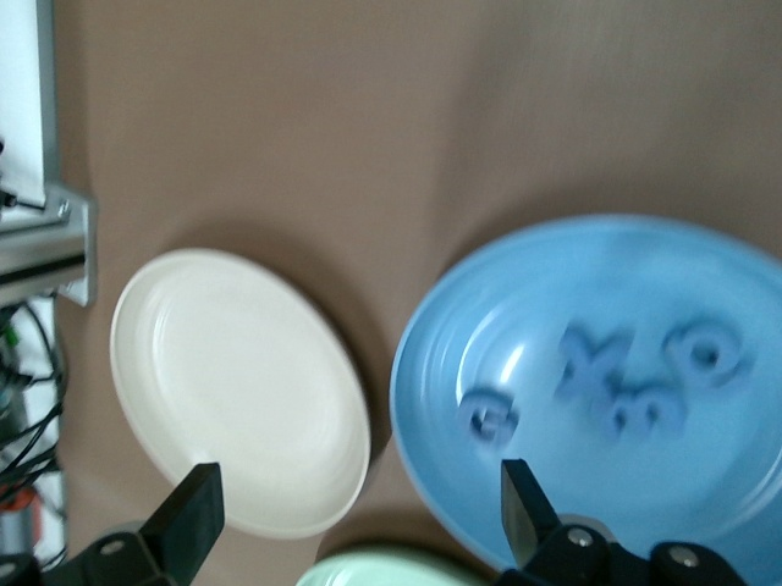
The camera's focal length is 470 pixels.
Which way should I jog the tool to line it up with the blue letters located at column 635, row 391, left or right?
right
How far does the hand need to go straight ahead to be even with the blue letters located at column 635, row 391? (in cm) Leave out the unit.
5.6
